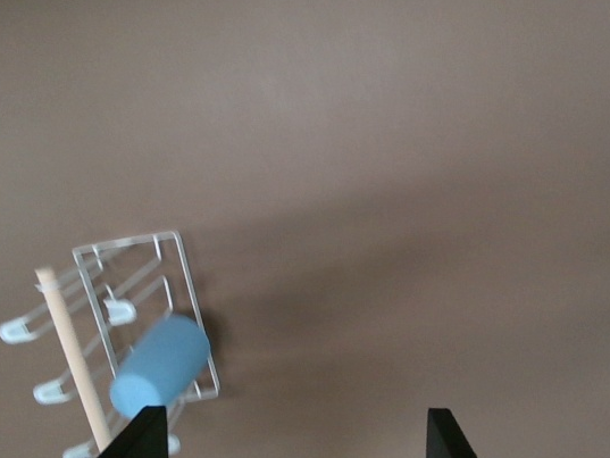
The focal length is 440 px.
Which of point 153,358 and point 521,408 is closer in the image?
point 153,358

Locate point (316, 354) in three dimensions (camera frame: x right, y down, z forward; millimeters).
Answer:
(15, 169, 586)

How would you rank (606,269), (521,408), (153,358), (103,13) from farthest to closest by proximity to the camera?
(521,408), (606,269), (103,13), (153,358)

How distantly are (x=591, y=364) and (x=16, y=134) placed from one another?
31.26 inches

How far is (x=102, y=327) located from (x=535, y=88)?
612 millimetres

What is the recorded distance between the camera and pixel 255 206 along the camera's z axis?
0.546 metres

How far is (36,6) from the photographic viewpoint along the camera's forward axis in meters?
0.506

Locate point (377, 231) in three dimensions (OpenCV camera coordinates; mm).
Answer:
(91, 3, 548)

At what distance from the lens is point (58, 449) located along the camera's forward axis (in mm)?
630

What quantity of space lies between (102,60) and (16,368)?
42.3 cm

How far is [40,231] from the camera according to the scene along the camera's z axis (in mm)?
561

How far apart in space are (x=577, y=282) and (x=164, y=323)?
0.530 m

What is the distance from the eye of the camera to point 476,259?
0.551 meters

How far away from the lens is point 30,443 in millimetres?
629

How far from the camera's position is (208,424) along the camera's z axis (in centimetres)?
61.4

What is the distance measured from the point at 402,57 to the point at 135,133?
0.322m

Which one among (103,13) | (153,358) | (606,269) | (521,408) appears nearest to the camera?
(153,358)

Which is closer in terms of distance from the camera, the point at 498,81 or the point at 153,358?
the point at 153,358

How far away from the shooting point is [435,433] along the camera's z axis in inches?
5.17

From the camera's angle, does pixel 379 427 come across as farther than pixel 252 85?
Yes

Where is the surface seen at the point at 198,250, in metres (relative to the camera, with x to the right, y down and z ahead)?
(-0.134, 0.028, 0.560)

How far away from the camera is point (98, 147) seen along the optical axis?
0.537m

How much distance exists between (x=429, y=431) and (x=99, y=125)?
0.518 m
